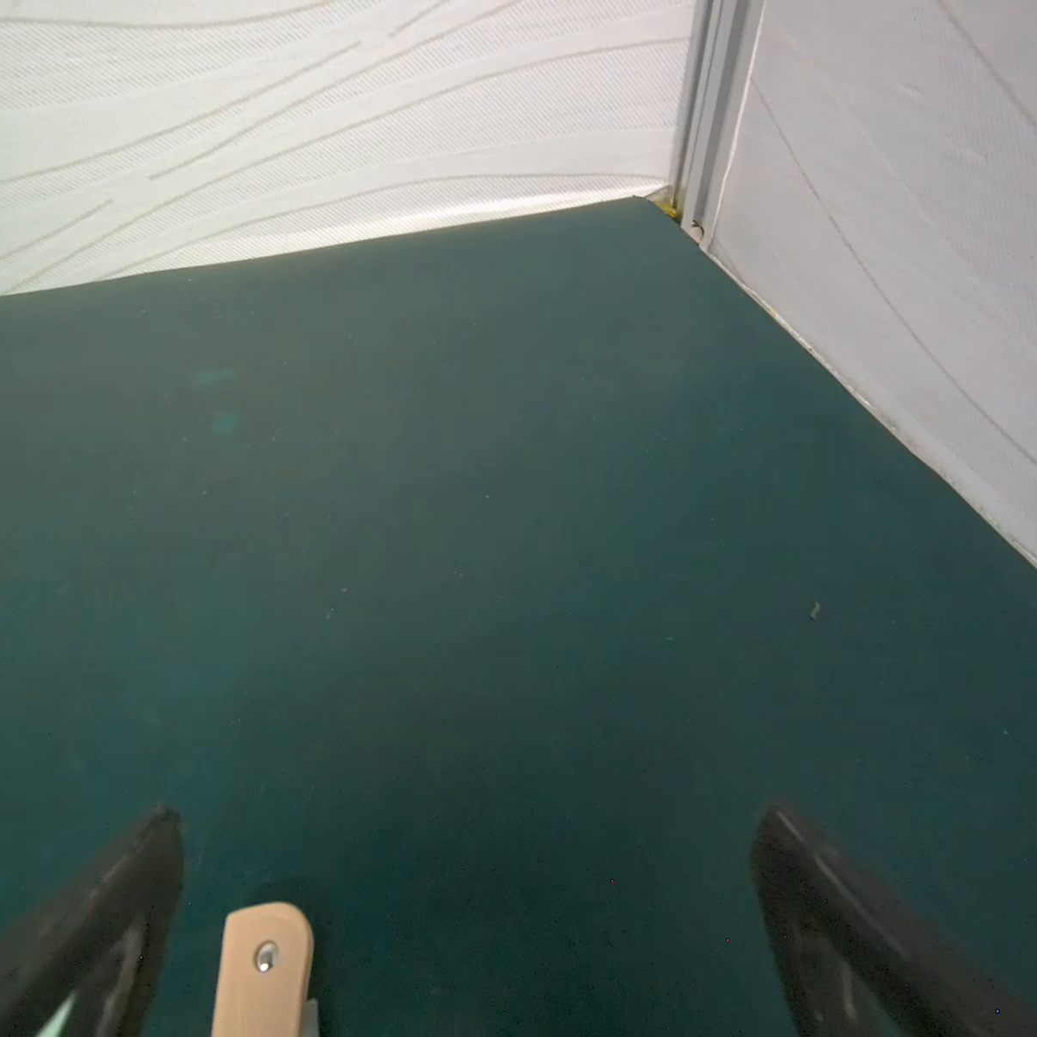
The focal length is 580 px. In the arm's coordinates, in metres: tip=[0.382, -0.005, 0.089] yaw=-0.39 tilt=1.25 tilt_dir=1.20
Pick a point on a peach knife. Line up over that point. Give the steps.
Peach knife: at (262, 972)
Going straight down, the gripper lands at: (462, 953)
Offset right in the image ≈ -0.050 m
Offset up in the image ≈ -0.005 m
Image right, in the arm's axes = (cos(yaw), sin(yaw)) = (cos(-0.39), sin(-0.39)) = (0.925, -0.380)
Image up, in the arm's axes = (-sin(yaw), cos(yaw)) = (0.380, 0.925)
Move = offset right × image right + offset up × image up = -0.050 × (0.925, -0.380) + (-0.005) × (0.380, 0.925) = (-0.048, 0.014) m
New position = tip + move = (0.382, -0.005) + (-0.048, 0.014) = (0.334, 0.009) m
Distance to move = √((-0.048)² + 0.014²) = 0.050 m
Lined up before the move (within 0.02 m)? 0.050 ≥ 0.02, so no
